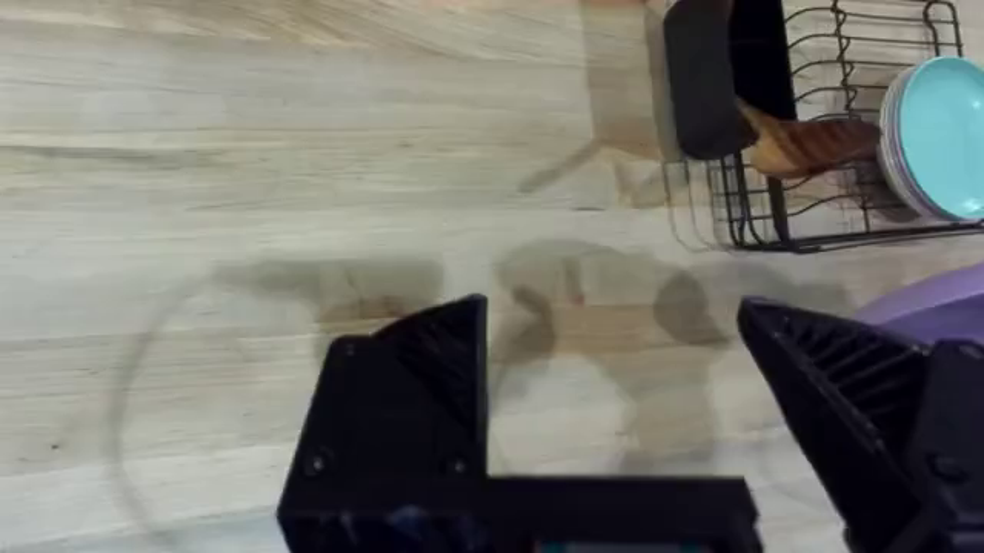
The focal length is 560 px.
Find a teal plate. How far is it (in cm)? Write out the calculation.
Pixel: (941, 114)
Edges: (941, 57), (941, 208)
Size in pixels = 208 - 57 = 151 px
Actual size ~ 16.0 cm
Depth = focal length * actual size / size in pixels = 560 * 16.0 / 151 = 59.3 cm
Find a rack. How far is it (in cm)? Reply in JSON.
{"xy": [835, 209], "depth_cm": 61.5}
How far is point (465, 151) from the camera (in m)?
0.498
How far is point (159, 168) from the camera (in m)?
0.425
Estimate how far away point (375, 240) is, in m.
0.468
